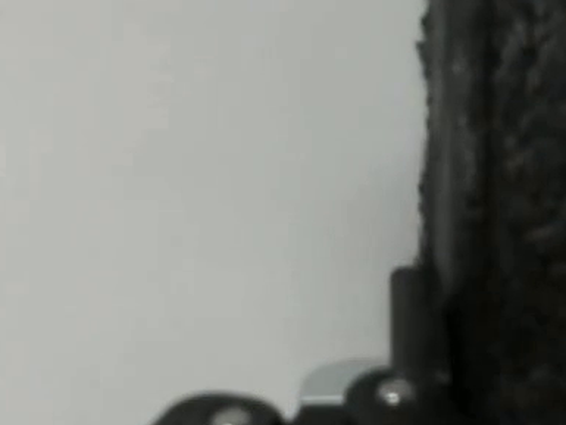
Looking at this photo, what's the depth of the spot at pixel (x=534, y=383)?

148mm

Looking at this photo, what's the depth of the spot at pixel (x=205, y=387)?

199mm

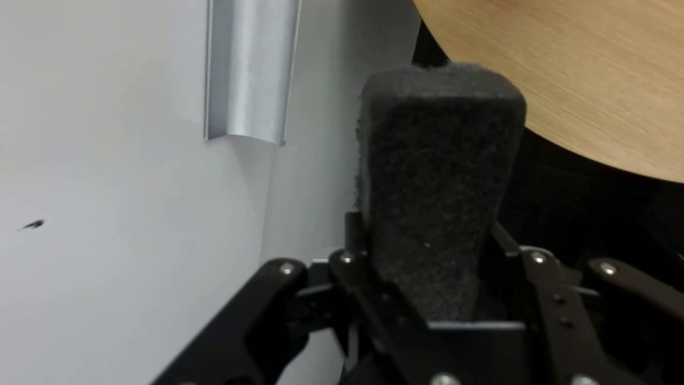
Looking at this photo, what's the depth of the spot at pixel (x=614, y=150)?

424mm

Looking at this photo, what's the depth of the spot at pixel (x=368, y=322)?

89mm

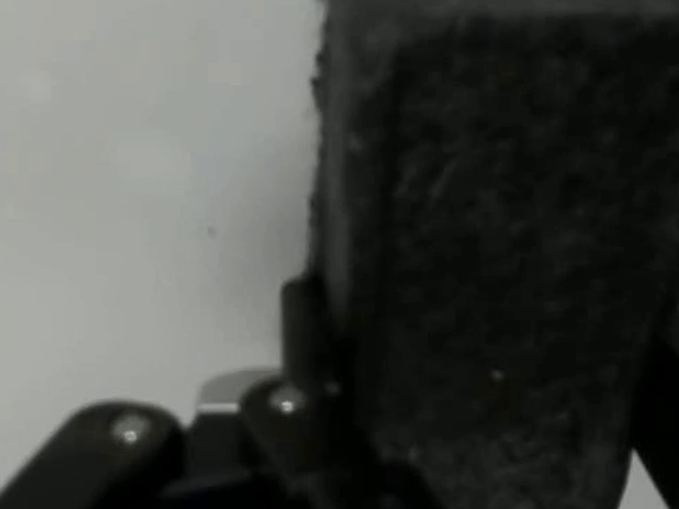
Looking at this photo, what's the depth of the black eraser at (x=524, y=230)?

137mm

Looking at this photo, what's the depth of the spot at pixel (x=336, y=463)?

107mm

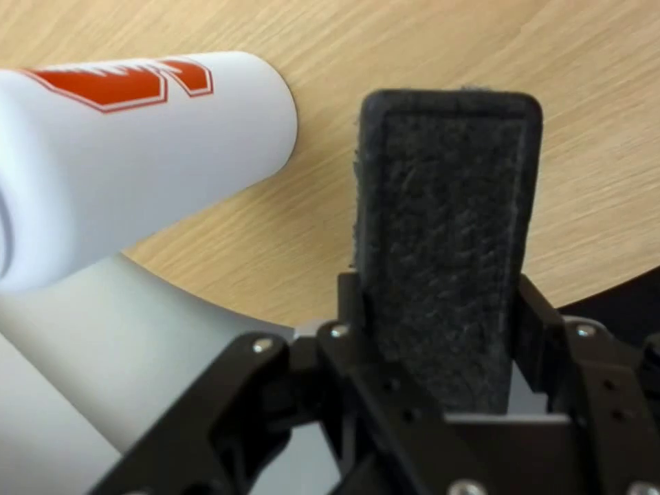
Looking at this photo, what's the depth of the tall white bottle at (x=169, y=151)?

239mm

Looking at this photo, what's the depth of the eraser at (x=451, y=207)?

144mm

